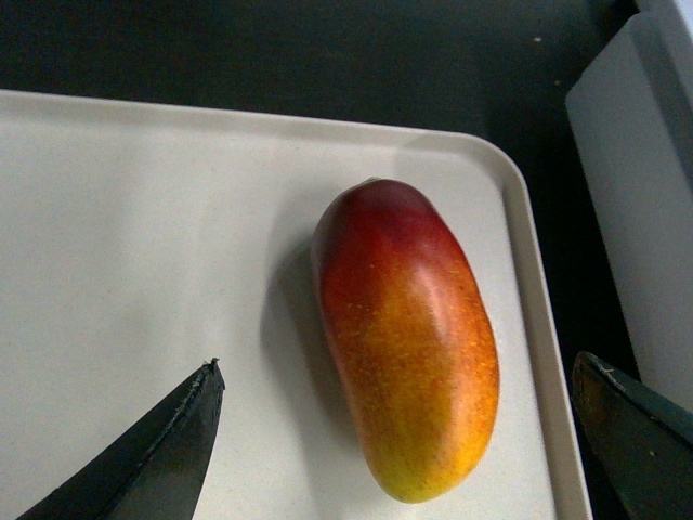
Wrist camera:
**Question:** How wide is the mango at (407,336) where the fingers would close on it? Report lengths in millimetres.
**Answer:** Approximately 53 mm.

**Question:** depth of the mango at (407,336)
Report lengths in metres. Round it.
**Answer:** Approximately 0.13 m.

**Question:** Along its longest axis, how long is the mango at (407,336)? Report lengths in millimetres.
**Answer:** Approximately 105 mm.

